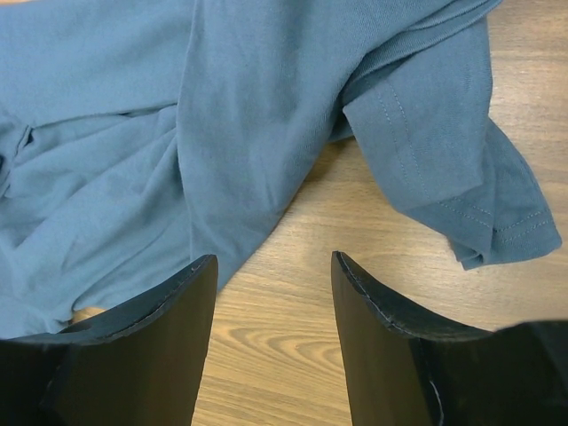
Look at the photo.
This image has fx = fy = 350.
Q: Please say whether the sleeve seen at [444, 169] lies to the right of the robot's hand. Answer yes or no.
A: yes
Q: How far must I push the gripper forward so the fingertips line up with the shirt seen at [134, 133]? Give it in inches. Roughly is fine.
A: Roughly 5 in.
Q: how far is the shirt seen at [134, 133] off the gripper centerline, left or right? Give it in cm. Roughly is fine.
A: Approximately 10 cm to the left.
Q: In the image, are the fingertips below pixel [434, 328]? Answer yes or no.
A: No.
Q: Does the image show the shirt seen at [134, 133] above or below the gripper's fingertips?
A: In the image, the shirt seen at [134, 133] is above the gripper's fingertips.
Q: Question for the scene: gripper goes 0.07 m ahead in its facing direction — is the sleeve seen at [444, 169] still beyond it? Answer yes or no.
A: no
